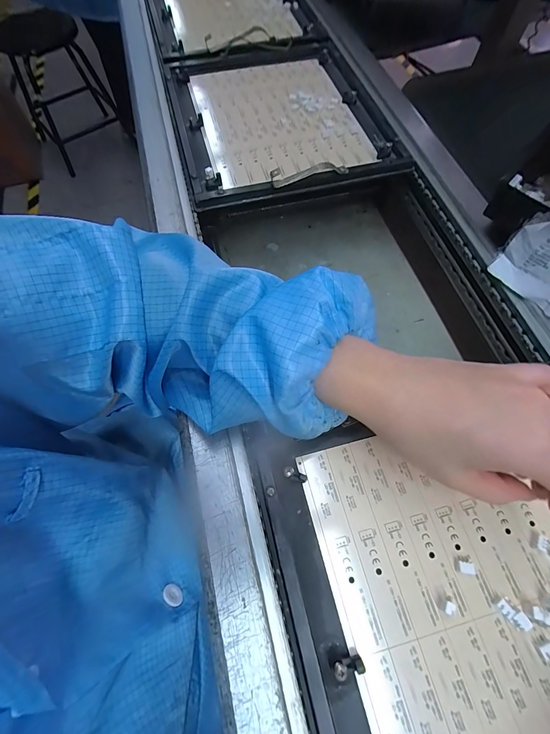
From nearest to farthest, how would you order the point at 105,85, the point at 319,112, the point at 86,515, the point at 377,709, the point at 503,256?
the point at 377,709 → the point at 86,515 → the point at 503,256 → the point at 319,112 → the point at 105,85

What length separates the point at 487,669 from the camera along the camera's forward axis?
0.205 meters

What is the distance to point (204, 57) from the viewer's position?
50.6cm

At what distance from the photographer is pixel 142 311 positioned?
22.4cm

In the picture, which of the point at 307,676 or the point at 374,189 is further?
the point at 374,189

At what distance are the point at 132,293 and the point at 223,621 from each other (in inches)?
8.78

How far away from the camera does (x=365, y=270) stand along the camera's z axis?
18.59 inches

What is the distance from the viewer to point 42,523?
0.219 m

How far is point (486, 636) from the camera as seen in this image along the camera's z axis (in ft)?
0.694

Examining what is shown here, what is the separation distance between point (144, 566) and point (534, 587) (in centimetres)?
30.8

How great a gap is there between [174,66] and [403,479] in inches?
25.39

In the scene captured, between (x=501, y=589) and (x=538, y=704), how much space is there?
5.9 centimetres

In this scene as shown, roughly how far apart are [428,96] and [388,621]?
0.623 metres

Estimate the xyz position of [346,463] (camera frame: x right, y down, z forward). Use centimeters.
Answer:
(5.7, 7.7, 25.7)

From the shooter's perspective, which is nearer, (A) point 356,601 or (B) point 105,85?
(A) point 356,601

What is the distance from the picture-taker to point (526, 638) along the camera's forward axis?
0.210 m

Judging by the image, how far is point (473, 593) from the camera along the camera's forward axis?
0.725 ft

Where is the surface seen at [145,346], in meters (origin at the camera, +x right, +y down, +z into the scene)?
(-0.092, -0.014, 0.230)

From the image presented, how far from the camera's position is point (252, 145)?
0.422 m

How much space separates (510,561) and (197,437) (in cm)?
24.4

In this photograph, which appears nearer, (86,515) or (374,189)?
(86,515)

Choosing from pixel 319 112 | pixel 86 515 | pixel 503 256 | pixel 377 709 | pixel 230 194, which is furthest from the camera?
pixel 319 112

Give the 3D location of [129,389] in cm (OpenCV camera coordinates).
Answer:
(-11.7, 1.8, 26.0)
